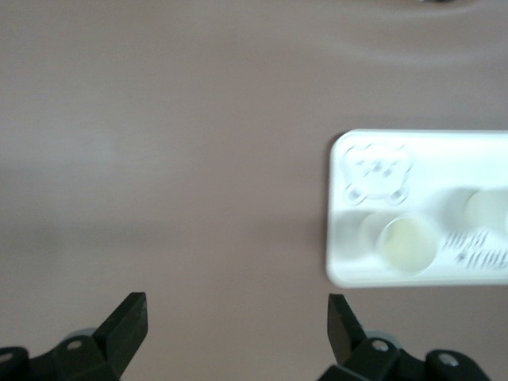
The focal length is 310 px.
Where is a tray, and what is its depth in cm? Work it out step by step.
Location: (444, 151)
Endpoints: (417, 130), (417, 286)
Apparent span = 286 - 130 = 156 px
True span ≈ 23.0 cm
Distance = focal length · true span / apparent span = 310 · 23.0 / 156 = 45.7 cm
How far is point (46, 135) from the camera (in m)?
0.406
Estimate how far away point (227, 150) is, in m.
0.423
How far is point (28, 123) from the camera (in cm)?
40.3
